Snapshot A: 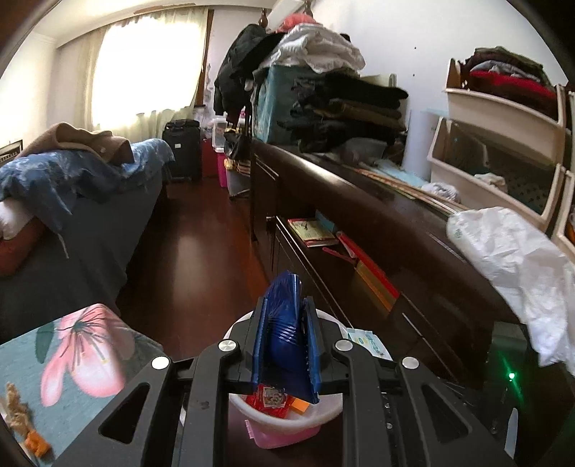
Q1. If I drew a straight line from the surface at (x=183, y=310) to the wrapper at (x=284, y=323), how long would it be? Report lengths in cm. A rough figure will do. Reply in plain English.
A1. Estimated: 92 cm.

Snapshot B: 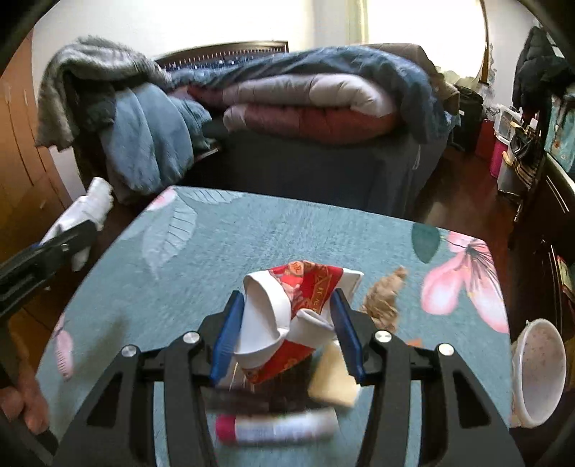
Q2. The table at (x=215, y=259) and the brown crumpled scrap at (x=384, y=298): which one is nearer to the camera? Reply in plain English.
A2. Should be the brown crumpled scrap.

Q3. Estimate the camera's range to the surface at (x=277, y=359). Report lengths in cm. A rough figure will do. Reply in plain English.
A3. It's 10 cm away.

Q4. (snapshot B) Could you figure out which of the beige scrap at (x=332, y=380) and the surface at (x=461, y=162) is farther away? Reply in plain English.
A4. The surface at (x=461, y=162).

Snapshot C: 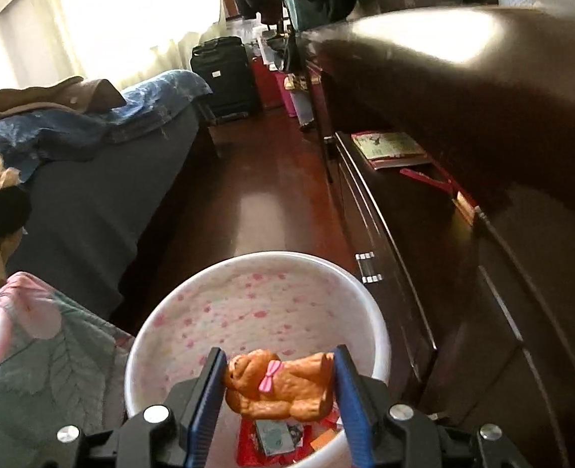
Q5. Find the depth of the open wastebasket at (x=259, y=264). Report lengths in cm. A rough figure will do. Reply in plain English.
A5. 31 cm.

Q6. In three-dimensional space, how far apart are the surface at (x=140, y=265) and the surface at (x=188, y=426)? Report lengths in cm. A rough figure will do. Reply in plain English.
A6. 113 cm or so.

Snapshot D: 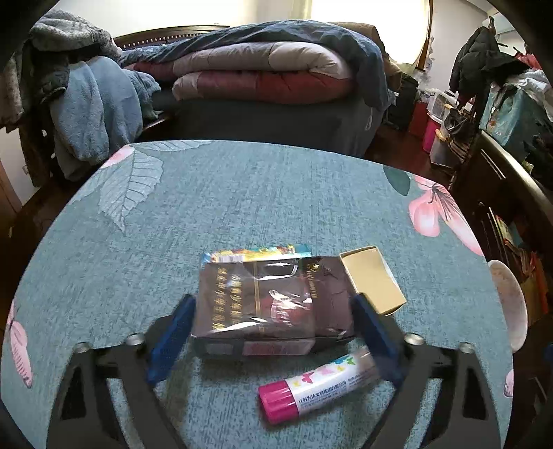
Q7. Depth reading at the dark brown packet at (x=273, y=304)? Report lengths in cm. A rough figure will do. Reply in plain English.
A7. Around 11 cm.

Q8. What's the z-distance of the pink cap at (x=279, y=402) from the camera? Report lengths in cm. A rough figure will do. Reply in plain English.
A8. Around 8 cm.

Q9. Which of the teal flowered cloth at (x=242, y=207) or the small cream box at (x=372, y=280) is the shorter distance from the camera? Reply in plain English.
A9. the small cream box

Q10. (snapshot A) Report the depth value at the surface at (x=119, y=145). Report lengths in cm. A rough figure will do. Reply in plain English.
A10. The depth is 59 cm.

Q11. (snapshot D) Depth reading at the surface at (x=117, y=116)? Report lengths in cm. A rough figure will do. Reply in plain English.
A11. Close to 39 cm.

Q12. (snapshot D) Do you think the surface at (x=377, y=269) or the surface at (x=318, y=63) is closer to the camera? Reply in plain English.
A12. The surface at (x=377, y=269).

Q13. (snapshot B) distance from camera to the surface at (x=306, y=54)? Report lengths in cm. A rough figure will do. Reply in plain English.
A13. The depth is 42 cm.

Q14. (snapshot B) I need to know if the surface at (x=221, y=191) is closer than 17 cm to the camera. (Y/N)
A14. N

